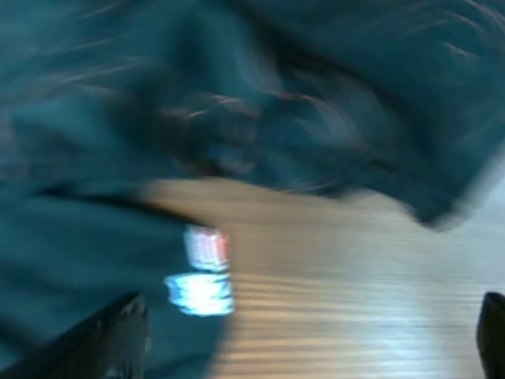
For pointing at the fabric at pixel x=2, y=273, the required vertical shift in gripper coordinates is down.
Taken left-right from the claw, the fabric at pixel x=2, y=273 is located 15.4 centimeters left.
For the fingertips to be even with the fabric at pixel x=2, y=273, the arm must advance 9.5 centimeters.
